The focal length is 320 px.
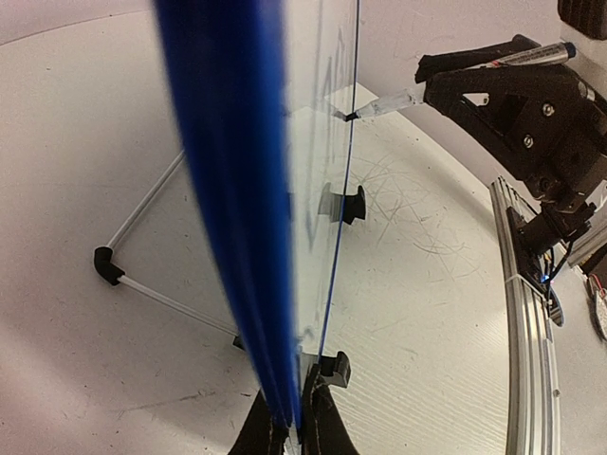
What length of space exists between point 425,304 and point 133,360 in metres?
0.254

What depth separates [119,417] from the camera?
0.131 metres

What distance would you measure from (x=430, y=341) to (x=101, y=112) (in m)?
0.369

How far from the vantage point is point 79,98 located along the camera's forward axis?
252mm

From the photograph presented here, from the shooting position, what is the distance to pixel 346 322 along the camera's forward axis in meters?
0.237

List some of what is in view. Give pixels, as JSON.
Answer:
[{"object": "thin wire stand", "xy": [107, 265]}]

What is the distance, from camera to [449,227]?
40.4 centimetres

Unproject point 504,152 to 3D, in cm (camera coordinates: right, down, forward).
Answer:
(10.4, -3.5, 13.6)

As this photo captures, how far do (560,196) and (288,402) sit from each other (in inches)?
6.45

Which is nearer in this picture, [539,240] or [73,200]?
[73,200]

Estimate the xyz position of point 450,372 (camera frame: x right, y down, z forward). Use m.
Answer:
(0.140, 0.136, 0.248)

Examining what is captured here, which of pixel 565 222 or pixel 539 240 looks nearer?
pixel 565 222

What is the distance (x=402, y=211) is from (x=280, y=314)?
34.7 centimetres

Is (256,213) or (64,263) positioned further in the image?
(64,263)

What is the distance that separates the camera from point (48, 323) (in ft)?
0.461

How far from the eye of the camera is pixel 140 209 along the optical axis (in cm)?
21.6

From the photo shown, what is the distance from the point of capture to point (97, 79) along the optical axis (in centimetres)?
27.9

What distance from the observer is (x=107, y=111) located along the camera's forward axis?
258 mm
